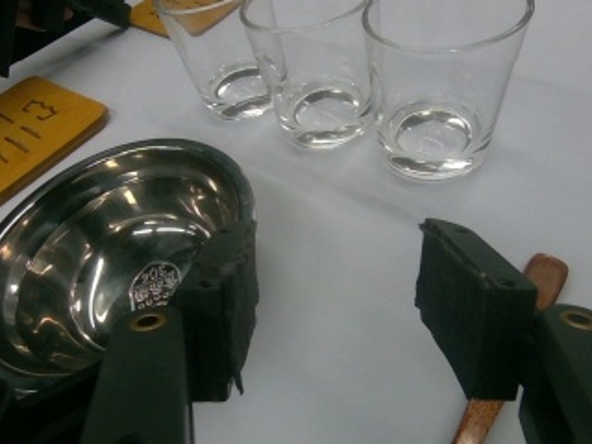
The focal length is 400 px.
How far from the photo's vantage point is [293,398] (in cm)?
17.0

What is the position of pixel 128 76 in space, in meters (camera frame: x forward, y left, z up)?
(0.371, 0.154, 0.134)

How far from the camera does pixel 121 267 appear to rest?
0.225 m

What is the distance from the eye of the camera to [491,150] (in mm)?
233

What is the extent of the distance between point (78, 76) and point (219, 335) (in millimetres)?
406

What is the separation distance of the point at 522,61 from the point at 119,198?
28.0 cm

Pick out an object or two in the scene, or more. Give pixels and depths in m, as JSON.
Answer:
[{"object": "bowl", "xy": [98, 269], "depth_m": 0.222}]

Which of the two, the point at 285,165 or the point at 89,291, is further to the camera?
the point at 285,165

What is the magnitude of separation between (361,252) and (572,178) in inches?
4.72

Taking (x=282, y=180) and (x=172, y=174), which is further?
(x=282, y=180)

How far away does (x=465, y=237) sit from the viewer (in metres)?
0.087

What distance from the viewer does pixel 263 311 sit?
0.650 feet

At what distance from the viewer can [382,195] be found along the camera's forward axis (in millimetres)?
228

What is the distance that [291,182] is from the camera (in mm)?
249

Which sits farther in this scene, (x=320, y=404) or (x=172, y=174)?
(x=172, y=174)

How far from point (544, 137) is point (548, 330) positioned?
0.208m

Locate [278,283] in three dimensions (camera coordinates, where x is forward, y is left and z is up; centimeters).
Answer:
(20.6, 0.9, -3.2)

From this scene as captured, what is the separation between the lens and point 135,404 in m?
0.051
